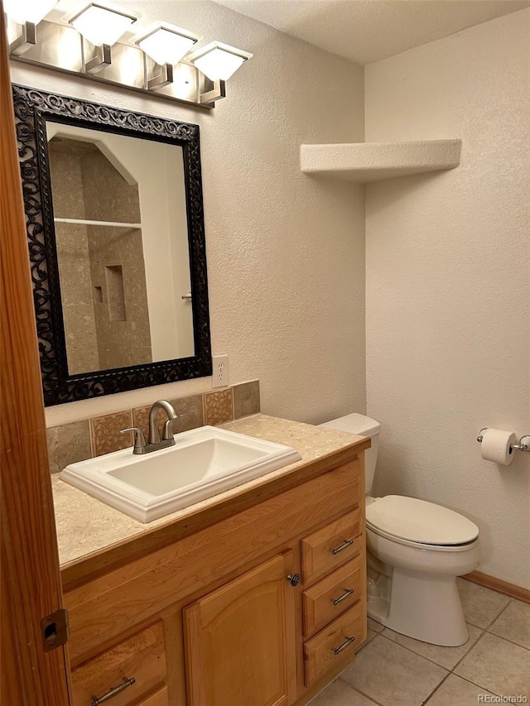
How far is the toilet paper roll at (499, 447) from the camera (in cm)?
216.4
